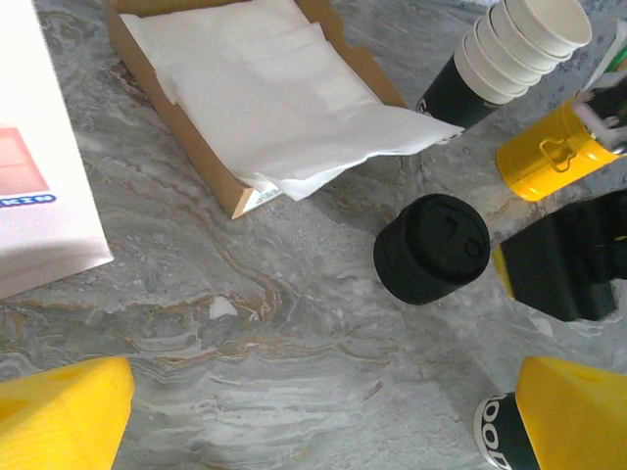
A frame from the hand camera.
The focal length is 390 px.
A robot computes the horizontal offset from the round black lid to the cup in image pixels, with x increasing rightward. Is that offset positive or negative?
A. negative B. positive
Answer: B. positive
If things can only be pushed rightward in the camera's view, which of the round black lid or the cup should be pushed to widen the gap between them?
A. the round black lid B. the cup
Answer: B. the cup
